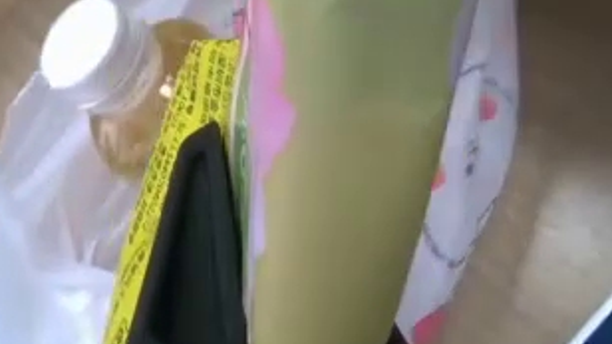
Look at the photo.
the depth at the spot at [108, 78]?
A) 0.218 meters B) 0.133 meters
A) 0.218 meters
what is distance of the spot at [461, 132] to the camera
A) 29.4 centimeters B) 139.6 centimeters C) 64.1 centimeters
A) 29.4 centimeters
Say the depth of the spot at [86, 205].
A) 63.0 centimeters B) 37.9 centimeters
B) 37.9 centimeters
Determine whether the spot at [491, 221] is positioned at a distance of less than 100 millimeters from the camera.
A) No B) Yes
A) No
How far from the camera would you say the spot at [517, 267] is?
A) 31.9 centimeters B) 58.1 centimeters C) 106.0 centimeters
A) 31.9 centimeters
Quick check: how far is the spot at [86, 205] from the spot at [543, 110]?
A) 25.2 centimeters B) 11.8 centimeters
A) 25.2 centimeters
